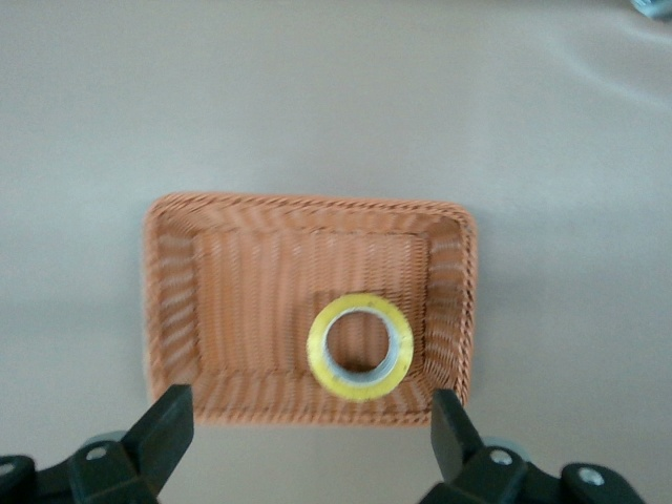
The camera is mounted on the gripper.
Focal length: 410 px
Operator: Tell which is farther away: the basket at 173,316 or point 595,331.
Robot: I'd go with point 595,331.
